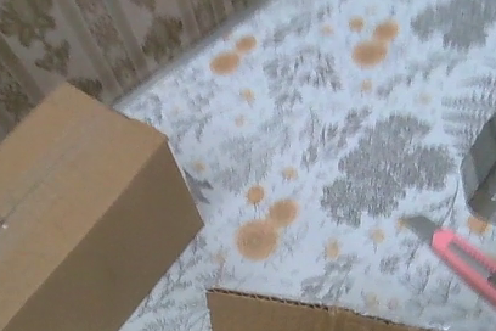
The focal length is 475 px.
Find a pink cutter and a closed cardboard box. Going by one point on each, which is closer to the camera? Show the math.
Pink cutter: pixel (473, 264), depth: about 43.2 cm
Closed cardboard box: pixel (41, 238), depth: about 37.4 cm
Compare the depths: 37.4 < 43.2
Closer to the camera: closed cardboard box
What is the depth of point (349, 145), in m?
0.531
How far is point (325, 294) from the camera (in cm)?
46.3
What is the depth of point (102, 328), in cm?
46.2
